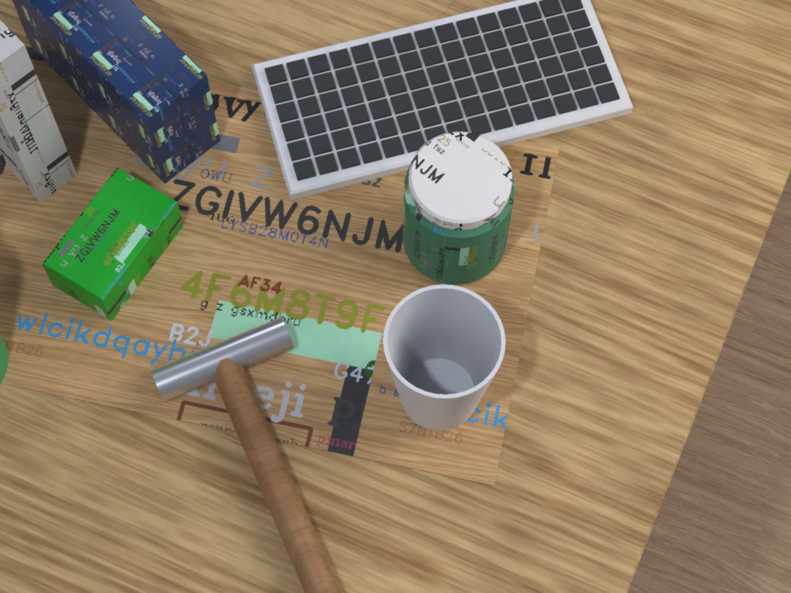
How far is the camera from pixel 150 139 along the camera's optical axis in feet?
3.91

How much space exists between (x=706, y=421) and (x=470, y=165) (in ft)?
3.75

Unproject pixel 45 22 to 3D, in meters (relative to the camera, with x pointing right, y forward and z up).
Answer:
(-0.280, 1.205, 0.219)

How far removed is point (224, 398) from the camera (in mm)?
1166

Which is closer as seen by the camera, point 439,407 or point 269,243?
point 439,407

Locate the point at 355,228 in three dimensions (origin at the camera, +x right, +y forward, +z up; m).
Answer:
(-0.033, 1.245, 0.056)

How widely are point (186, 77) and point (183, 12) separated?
173mm

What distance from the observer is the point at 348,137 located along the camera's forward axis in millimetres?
1258

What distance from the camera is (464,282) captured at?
1.22m

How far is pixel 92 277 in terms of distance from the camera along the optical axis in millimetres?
1177

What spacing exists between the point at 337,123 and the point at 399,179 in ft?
0.23

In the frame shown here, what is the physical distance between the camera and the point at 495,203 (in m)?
1.13

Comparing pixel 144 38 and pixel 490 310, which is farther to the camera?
pixel 144 38

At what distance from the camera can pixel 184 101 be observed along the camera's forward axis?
118.2cm

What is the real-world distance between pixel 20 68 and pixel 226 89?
23.8cm

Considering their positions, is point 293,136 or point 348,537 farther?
point 293,136

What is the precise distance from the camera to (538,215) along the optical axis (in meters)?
1.25
